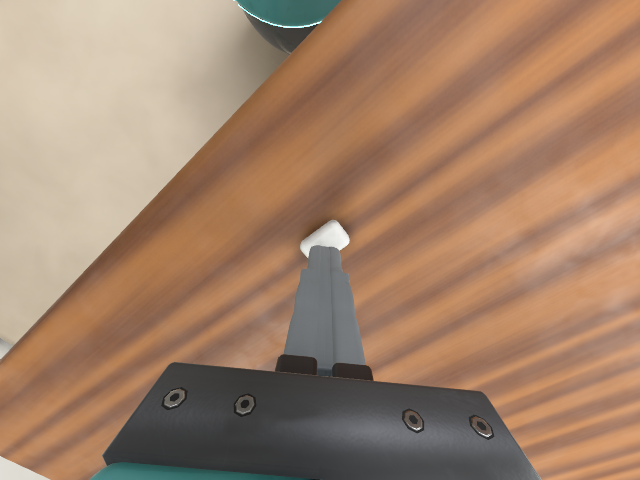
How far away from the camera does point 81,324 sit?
0.234m

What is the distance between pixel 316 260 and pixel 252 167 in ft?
0.296

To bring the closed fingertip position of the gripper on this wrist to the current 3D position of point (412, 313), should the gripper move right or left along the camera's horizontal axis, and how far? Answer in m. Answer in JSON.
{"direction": "right", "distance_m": 0.087}

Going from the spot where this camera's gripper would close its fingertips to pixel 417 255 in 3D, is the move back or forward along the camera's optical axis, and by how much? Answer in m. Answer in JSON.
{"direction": "forward", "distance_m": 0.029}

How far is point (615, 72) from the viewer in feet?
0.480

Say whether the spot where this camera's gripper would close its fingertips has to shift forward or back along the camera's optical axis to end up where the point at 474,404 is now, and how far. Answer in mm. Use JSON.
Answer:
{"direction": "back", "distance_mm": 113}

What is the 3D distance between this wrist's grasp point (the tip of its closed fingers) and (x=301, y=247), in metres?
0.024

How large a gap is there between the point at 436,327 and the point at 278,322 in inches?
6.19

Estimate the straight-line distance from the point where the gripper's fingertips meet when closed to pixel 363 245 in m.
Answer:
0.044

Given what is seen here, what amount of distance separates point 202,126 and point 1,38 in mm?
679

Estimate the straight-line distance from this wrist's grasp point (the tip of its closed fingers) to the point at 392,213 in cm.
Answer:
6.7

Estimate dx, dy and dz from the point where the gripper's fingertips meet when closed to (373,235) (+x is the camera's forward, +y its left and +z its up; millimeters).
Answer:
(23, -42, 16)

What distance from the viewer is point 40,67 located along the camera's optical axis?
2.561 ft

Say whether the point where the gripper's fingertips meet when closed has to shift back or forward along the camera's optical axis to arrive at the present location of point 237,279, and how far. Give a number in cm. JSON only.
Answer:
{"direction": "forward", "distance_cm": 4.2}

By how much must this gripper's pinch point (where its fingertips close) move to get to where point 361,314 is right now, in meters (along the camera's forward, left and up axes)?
(0.053, -0.037, -0.061)

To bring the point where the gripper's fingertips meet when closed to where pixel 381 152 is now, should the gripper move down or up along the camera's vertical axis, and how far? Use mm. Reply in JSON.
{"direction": "up", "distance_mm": 77}

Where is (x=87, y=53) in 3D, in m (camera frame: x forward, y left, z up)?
(0.763, 0.783, 0.628)

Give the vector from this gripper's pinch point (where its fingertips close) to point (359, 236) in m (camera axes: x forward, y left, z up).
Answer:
(0.024, -0.030, 0.015)

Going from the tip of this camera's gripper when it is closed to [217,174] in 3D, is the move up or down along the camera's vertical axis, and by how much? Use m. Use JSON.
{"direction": "up", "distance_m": 0.063}

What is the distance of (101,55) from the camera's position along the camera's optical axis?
2.506 feet
